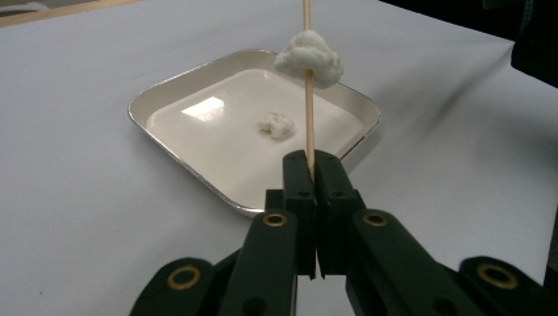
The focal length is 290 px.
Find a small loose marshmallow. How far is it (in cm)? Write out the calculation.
Position in the image: (277, 124)
Endpoints: (271, 136), (282, 114)
Span in the image = √((282 - 271)² + (136 - 114)²) = 25 px
Actual span ≈ 1.9 cm
Depth = focal length × actual span / span in the image = 290 × 1.9 / 25 = 22.0 cm
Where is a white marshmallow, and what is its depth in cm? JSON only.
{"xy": [309, 59], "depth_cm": 12.8}
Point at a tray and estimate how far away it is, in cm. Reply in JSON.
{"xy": [198, 138], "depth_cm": 21.1}
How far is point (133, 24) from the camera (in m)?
0.34
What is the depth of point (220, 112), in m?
0.23
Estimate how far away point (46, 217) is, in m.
0.16
